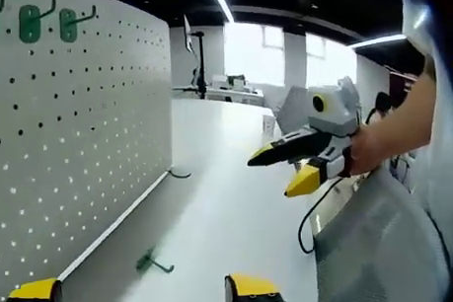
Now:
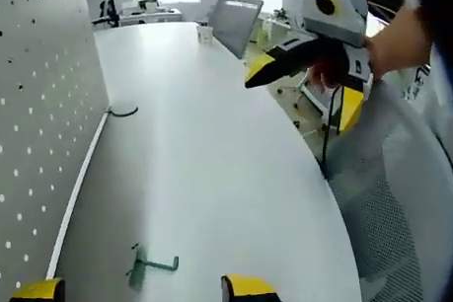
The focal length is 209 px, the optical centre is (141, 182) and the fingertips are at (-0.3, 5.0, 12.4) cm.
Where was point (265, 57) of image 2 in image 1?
[268, 145]
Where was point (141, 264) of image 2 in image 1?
[149, 261]
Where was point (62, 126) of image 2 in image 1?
[116, 167]
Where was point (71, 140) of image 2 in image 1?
[120, 179]
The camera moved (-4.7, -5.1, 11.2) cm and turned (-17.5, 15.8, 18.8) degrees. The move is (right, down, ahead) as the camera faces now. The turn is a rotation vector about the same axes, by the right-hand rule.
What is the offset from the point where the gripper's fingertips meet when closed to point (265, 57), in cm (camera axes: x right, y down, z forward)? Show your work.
Match in image 1: (268, 145)
Lens distortion: too large to triangulate
Estimated depth ≈ 15.8 cm
Right of the camera ≈ 12.8 cm
Down from the camera ≈ -12.9 cm
From the fingertips = (right, down, depth) − fingertips = (12.8, -12.9, 15.8) − (-0.3, 5.0, 12.4) = (13.1, -17.9, 3.4) cm
Would closing now pinch that exact spot? no
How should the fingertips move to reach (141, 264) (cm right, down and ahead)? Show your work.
Match in image 1: (149, 261)
Lens distortion: small
With the camera's turn undone = (149, 261) rotated by (17.5, -15.8, -18.8) degrees = (106, 198)
Parallax in y = 198 − 264 = -66 px
Pixels from centre = 198 − 182 = 16 px
Depth = (focal length × move down − pixels from centre × move ahead) / parallax = (209 × (-5.1) − 16 × 11.2) / (-66) = (-1065.9 − 179.2) / (-66) = -1245.1 / (-66) = 18.9 cm
Right of the camera ≈ 0.0 cm
Down from the camera ≈ 7.8 cm
From the fingertips = (right, down, depth) − fingertips = (0.0, 7.8, 18.9) − (-0.3, 5.0, 12.4) = (0.3, 2.8, 6.5) cm
Would closing now pinch that exact spot? no
